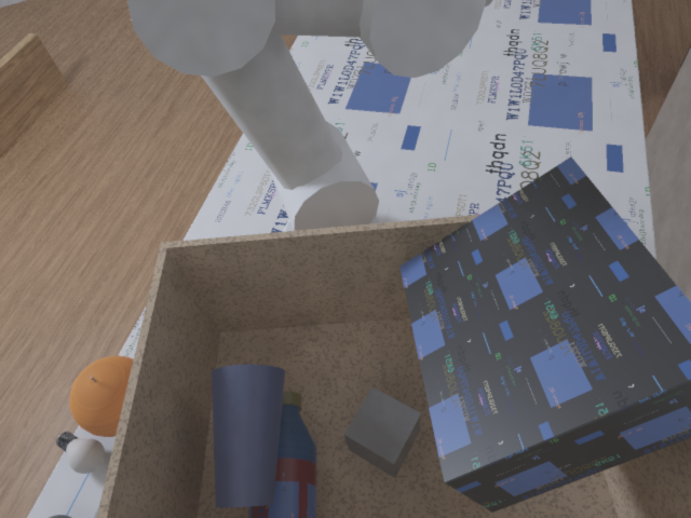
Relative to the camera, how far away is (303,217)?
0.52 m

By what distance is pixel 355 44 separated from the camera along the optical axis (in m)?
0.94

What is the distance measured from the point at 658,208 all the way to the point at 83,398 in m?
1.14

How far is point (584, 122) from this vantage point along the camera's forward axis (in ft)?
2.48

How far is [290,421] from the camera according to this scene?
18.93 inches

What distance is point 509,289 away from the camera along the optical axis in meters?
0.38

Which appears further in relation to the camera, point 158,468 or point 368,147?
point 368,147

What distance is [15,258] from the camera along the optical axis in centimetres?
180.1

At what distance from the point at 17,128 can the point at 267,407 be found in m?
2.34

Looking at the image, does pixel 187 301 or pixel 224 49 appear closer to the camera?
pixel 224 49

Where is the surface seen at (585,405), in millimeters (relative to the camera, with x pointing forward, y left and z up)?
(289, -137, -84)

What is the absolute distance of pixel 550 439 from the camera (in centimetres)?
29.1

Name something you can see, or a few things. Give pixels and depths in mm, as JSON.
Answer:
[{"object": "cup", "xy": [246, 433], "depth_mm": 410}, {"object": "box", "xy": [547, 343], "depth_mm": 328}, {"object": "cube", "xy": [383, 432], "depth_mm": 462}, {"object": "bulb", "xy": [81, 452], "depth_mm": 502}]

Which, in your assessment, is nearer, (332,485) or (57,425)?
(332,485)

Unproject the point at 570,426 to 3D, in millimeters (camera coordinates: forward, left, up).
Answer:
(287, -128, -95)

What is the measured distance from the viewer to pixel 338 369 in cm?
55.9

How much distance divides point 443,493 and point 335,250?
25.0cm

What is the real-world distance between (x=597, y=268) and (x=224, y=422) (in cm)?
30.7
